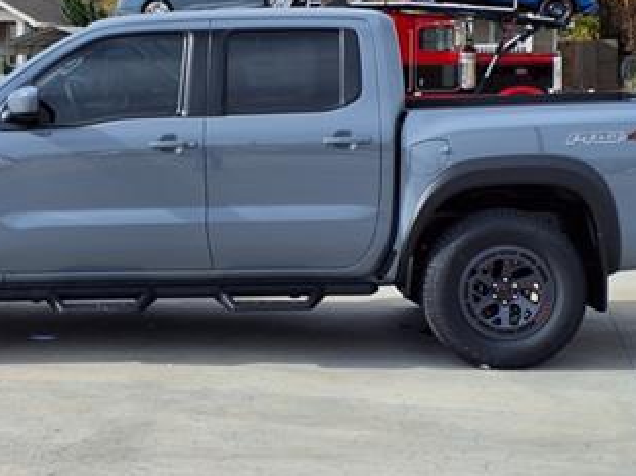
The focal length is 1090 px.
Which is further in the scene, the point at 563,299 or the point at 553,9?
the point at 553,9

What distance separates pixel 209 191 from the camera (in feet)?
19.0

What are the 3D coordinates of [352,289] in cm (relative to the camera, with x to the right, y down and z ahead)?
(19, 27, 601)

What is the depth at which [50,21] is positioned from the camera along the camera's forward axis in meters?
44.8

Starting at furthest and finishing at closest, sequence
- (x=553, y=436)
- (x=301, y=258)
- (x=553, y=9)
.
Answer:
(x=553, y=9) > (x=301, y=258) > (x=553, y=436)

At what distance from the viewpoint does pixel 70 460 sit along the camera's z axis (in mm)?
4610

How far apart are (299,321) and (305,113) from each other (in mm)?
1780

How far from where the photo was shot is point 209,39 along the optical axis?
19.4 ft

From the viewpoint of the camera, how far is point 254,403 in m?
5.41

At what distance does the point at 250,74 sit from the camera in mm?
5915

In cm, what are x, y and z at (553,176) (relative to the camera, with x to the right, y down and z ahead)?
(123, -33, 586)

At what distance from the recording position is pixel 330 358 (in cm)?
628

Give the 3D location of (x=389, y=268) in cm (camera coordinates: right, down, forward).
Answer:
(38, 16, 600)

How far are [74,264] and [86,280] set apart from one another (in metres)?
0.11

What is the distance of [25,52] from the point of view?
102 ft

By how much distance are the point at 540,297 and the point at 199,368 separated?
1885 mm

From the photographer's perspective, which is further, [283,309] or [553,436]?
[283,309]

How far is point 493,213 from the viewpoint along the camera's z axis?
6008 millimetres

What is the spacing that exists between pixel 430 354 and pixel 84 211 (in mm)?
2148

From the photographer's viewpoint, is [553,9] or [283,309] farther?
[553,9]

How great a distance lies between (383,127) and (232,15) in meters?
1.05

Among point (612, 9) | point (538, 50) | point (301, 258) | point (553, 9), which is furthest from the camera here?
point (612, 9)

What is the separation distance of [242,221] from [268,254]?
24cm
